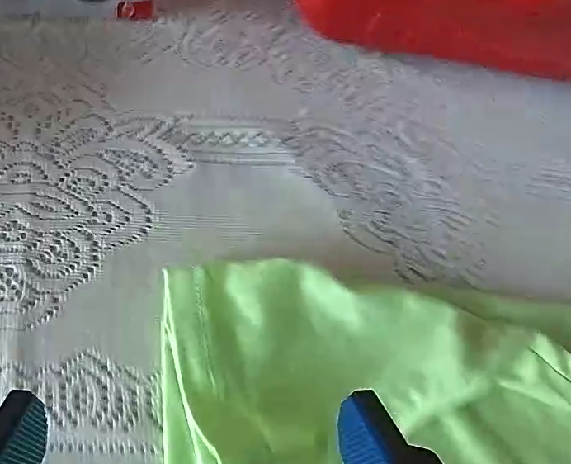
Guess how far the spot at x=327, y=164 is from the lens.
About 0.256 m.
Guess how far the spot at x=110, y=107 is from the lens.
About 0.237 m.
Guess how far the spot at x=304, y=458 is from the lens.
About 0.170 m.
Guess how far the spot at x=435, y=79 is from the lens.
About 0.324 m.
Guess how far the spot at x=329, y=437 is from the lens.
About 0.177 m.
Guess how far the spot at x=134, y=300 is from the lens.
About 0.189 m.
